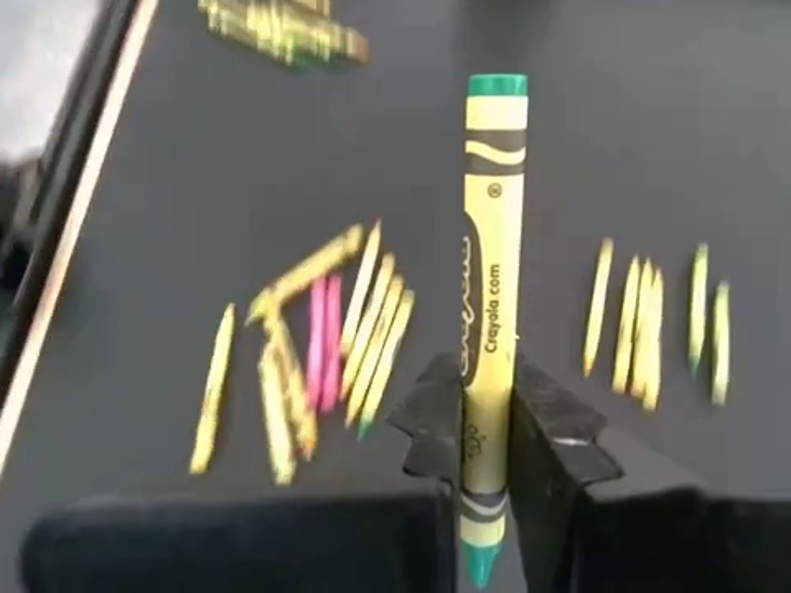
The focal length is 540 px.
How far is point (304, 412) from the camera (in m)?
0.321
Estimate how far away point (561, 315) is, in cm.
37.9
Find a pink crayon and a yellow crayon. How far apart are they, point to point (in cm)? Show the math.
Pink crayon: at (330, 387), depth: about 32.8 cm
Yellow crayon: at (224, 336), depth: about 33.7 cm
Gap in the image plane: about 7.5 cm
Depth gap = 33.7 - 32.8 = 0.9 cm
Straight-line distance = sqrt(gap in the image plane^2 + depth gap^2) = sqrt(7.5^2 + 0.9^2) = 7.6 cm
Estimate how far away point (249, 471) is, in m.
0.306
